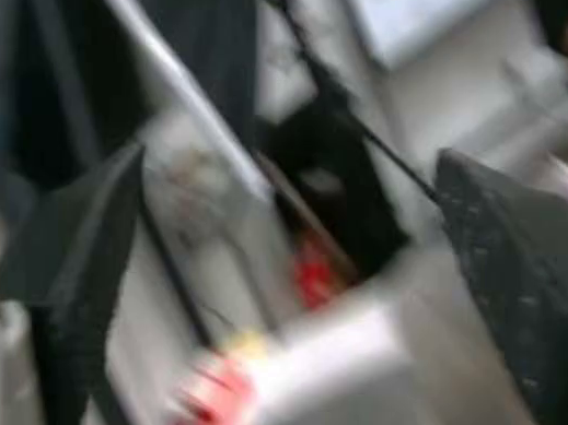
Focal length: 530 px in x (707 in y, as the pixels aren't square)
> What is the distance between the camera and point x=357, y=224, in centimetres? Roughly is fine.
~257 centimetres.
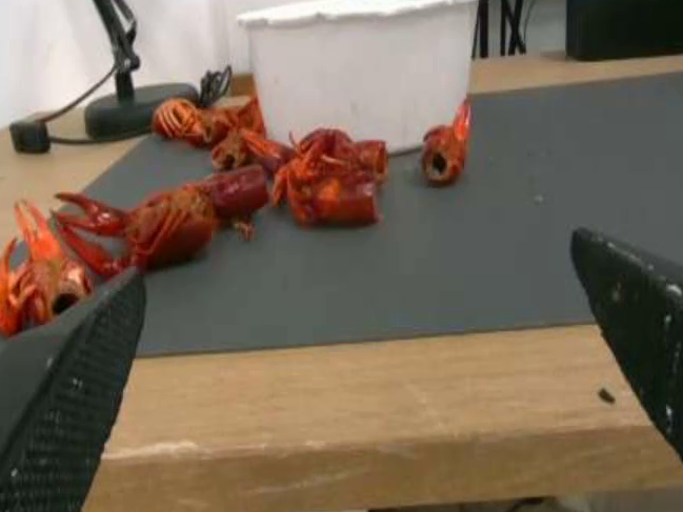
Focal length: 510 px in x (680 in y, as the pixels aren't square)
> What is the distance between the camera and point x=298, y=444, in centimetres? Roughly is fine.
~18 centimetres.
